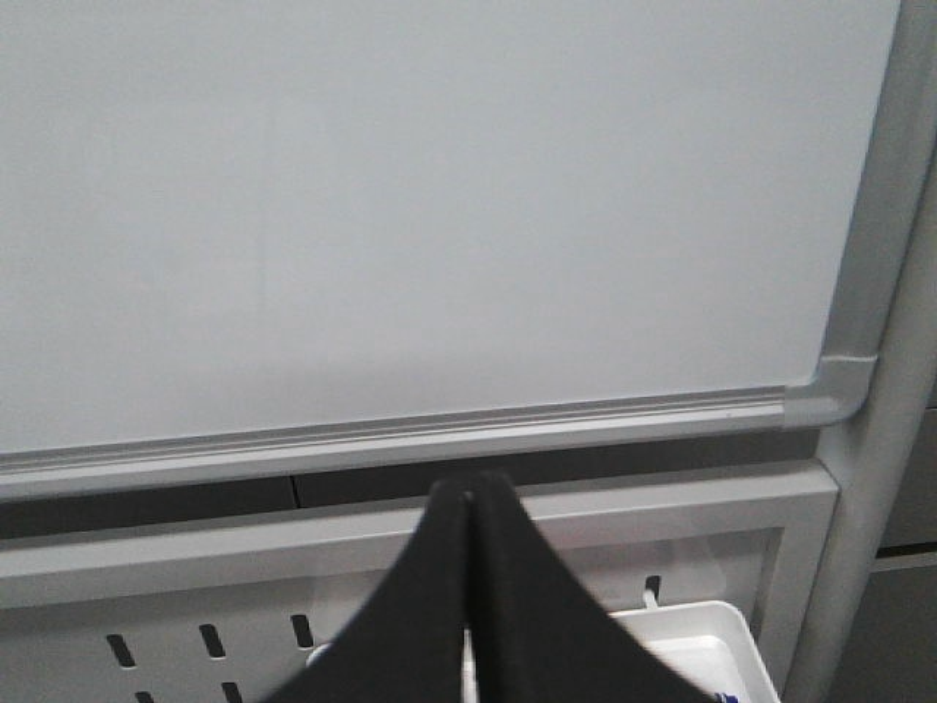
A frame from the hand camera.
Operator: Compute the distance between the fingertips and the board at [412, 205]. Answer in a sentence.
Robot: The board at [412, 205] lies roughly 12.8 cm from the fingertips.
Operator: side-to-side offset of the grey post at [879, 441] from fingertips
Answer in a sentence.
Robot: Laterally, the grey post at [879, 441] lies away from the gripper tips by 15.5 cm to the right.
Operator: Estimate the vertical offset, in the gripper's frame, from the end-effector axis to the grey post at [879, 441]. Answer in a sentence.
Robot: The gripper's vertical error to the grey post at [879, 441], expressed in its own frame, is 6.3 cm down.
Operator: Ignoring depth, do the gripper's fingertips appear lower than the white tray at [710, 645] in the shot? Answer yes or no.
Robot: No.
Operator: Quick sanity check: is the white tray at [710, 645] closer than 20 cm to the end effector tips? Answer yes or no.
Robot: no
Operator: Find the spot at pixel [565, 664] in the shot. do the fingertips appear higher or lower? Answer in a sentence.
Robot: In the shot, the fingertips appear higher than the spot at pixel [565, 664].
